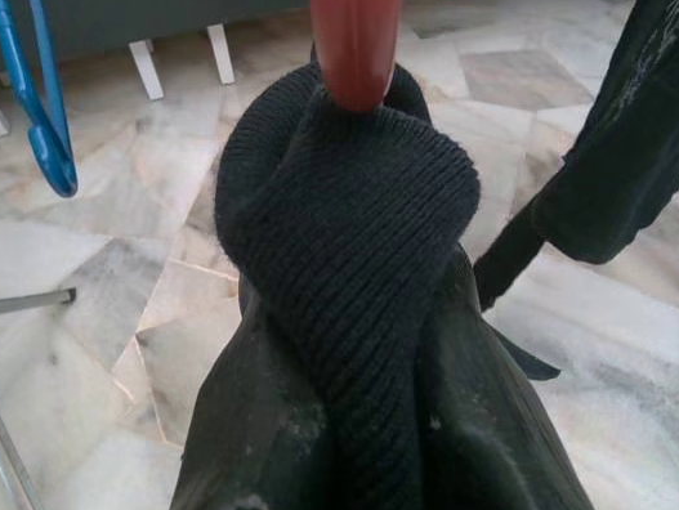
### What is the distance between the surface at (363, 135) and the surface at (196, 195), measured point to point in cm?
109.1 cm

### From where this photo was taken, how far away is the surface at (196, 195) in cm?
110.6 cm

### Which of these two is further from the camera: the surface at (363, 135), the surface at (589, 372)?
the surface at (589, 372)

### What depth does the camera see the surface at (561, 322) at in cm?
89.9 cm

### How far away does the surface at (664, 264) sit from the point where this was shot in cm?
96.3 cm

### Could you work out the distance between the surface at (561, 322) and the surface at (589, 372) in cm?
9.1 cm

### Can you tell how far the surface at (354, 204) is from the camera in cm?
6.2 cm

